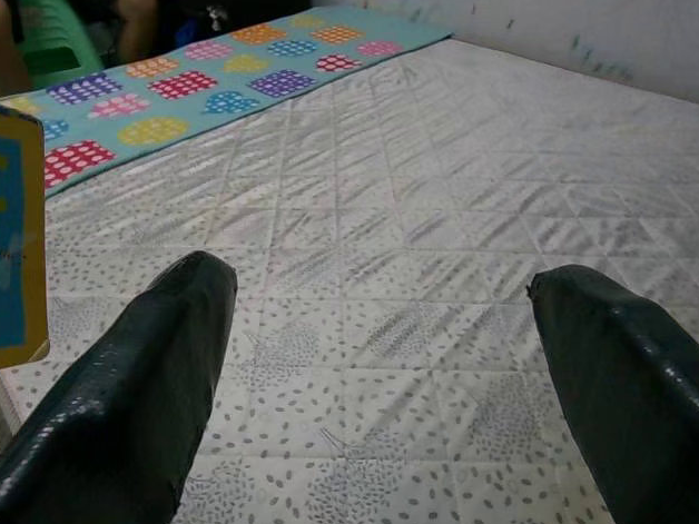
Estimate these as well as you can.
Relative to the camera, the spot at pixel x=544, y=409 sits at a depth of 0.477m.
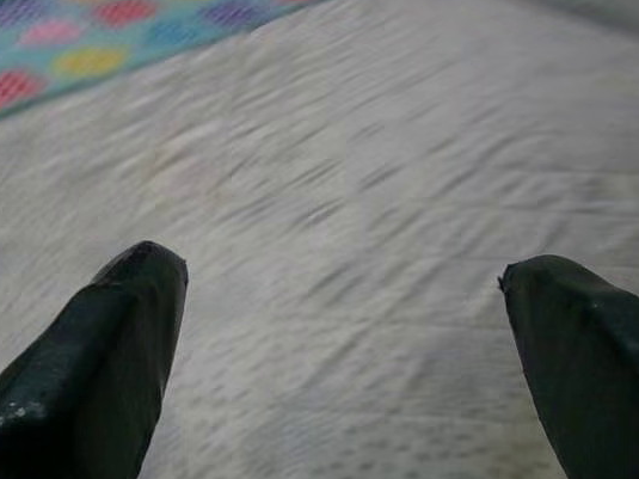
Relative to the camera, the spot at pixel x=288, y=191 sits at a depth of 0.666m.
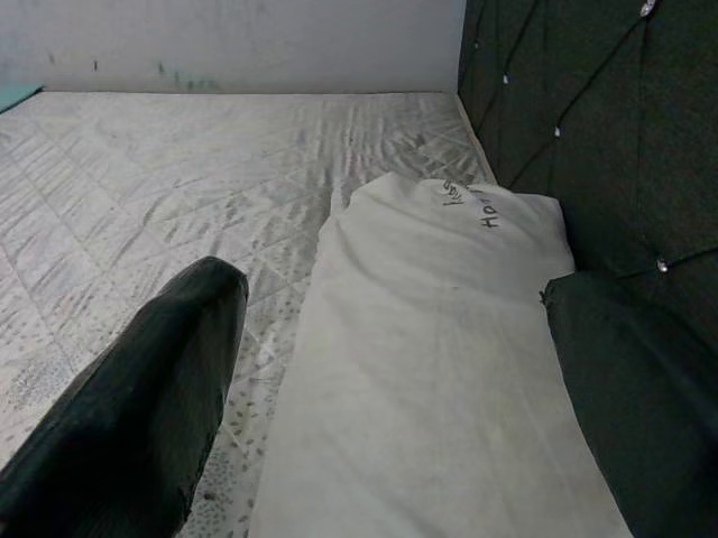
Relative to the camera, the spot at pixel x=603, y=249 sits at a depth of 0.527m.
